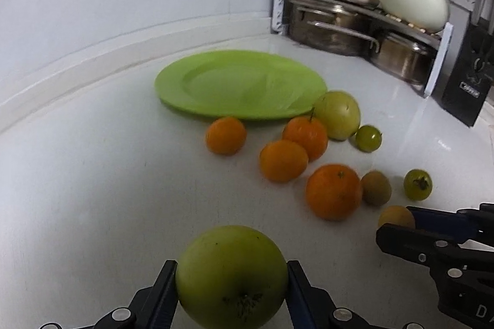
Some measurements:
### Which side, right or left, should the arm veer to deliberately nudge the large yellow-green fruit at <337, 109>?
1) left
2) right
2

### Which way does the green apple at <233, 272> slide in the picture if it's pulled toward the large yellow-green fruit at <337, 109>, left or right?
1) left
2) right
2

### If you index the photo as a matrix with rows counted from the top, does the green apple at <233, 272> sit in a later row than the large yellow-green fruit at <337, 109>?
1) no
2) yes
2

